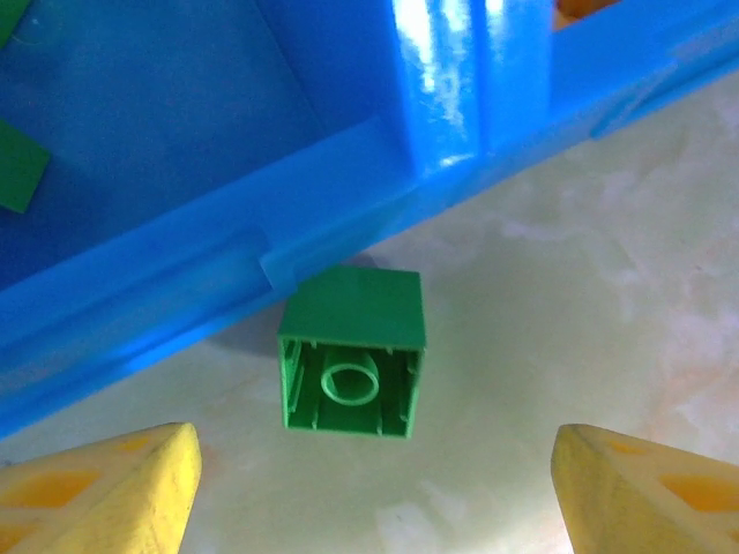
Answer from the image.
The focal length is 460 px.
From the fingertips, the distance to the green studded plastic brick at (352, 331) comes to 2 cm.
